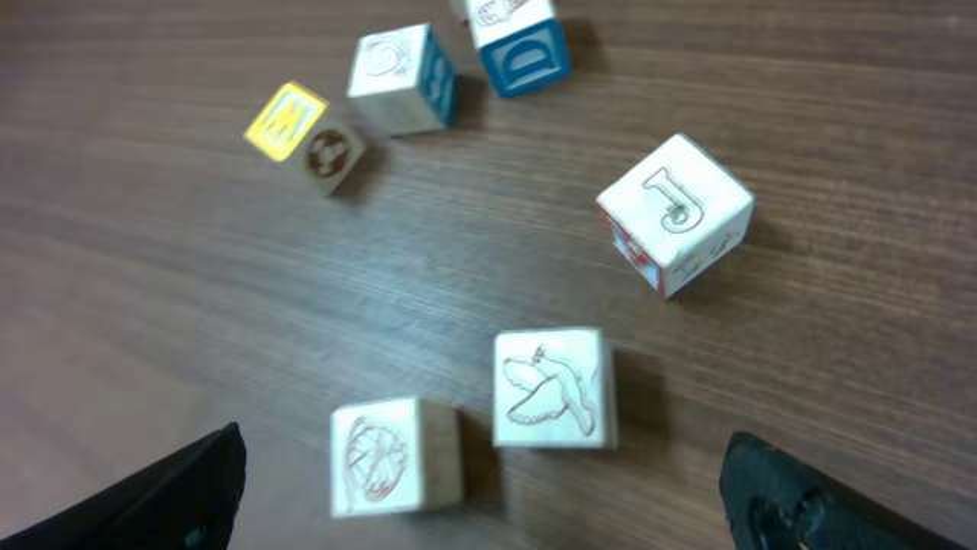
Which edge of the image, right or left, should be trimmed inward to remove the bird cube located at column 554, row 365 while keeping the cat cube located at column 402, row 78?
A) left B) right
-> B
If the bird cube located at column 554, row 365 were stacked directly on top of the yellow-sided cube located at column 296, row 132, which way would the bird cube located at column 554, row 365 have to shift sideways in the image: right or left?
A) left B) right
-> A
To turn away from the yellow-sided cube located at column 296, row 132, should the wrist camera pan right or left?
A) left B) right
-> B
